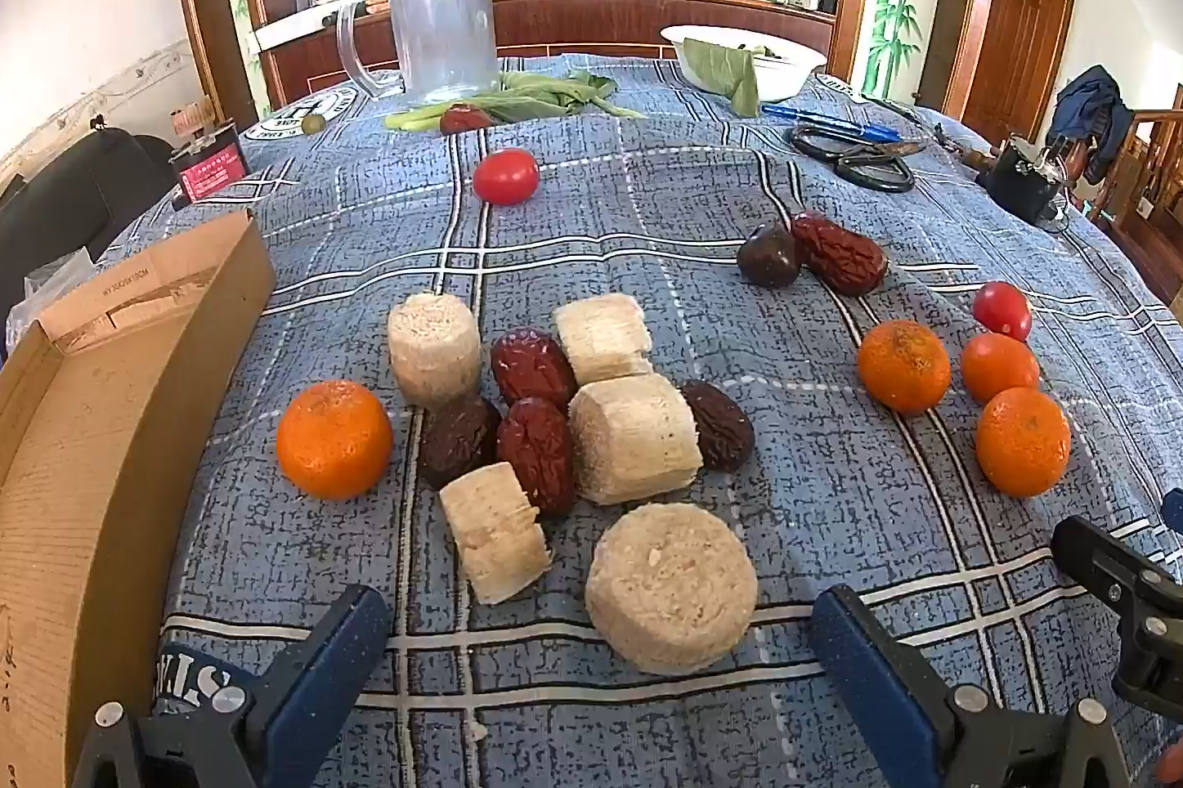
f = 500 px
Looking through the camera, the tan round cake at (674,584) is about 0.086 m away.
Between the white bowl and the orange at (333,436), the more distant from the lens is the white bowl.
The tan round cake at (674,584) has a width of 0.031 m.
